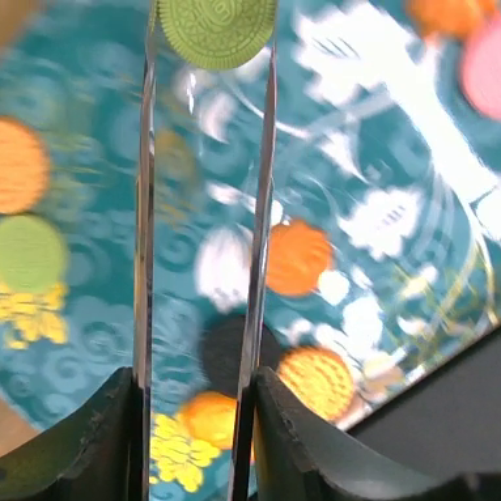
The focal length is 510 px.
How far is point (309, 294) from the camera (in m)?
0.28
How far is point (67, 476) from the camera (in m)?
0.07
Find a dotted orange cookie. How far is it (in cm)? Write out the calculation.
Position in the image: (0, 156)
Opposite edges: (0, 118), (0, 213)
Span in the image = 213 - 118 = 95 px
Physical span ≈ 4.8 cm
Distance from the camera = focal length * physical span / span in the image = 510 * 4.8 / 95 = 25.8 cm
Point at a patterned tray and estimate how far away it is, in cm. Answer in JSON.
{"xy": [448, 241], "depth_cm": 27.0}
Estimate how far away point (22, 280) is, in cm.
28.5
